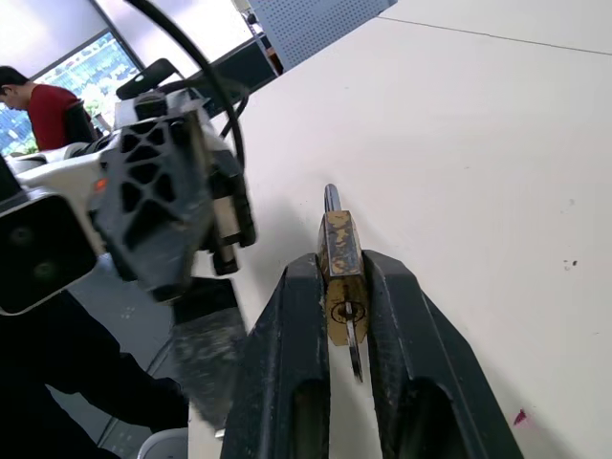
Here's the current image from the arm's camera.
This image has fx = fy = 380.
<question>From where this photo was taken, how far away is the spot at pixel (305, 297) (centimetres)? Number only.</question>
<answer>7.2</answer>
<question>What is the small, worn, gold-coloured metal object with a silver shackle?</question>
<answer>A padlock</answer>
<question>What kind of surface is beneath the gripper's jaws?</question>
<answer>A white tabletop</answer>
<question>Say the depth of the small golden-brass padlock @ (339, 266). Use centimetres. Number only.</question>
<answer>8.6</answer>
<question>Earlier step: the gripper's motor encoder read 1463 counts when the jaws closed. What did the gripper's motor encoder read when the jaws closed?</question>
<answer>It read 1463 counts.</answer>
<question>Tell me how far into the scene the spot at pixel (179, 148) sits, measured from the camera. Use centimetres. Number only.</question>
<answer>11.3</answer>
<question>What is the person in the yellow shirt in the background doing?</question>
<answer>The person's shirt is red, not yellow, and they are sitting with their head bowed.</answer>
